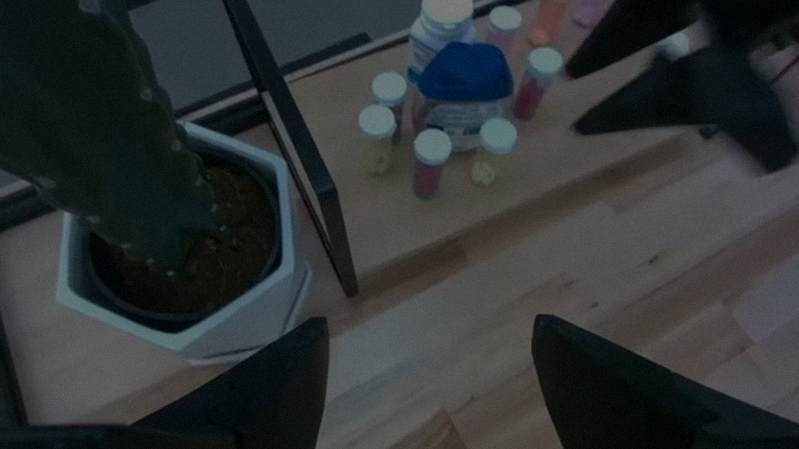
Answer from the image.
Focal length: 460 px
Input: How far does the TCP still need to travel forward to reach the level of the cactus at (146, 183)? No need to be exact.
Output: Close to 0.08 meters.
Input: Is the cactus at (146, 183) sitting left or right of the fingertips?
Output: Confirmed: left.
